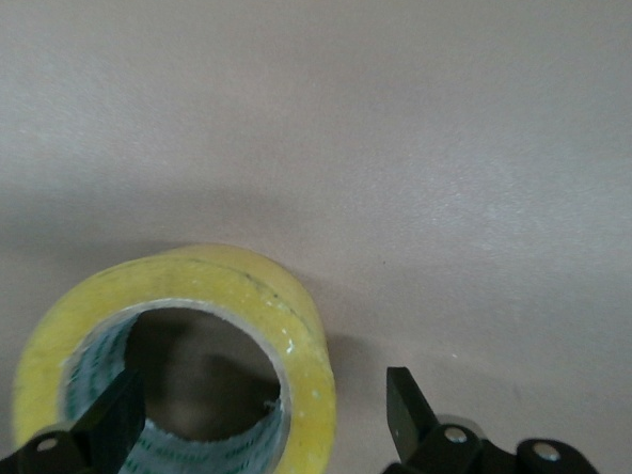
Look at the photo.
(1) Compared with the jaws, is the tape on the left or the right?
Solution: left
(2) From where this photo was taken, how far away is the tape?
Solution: about 5.1 inches
